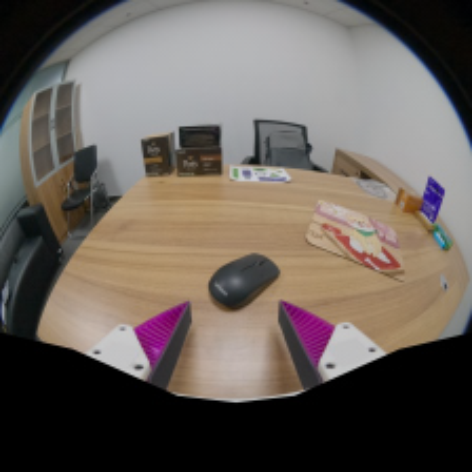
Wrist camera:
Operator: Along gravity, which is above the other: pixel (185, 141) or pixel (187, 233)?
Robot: pixel (185, 141)
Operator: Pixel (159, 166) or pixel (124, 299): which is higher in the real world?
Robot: pixel (159, 166)
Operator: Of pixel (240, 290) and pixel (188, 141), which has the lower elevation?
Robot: pixel (240, 290)
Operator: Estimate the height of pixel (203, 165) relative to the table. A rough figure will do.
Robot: approx. 38 millimetres
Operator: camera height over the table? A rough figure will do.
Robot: approx. 221 millimetres
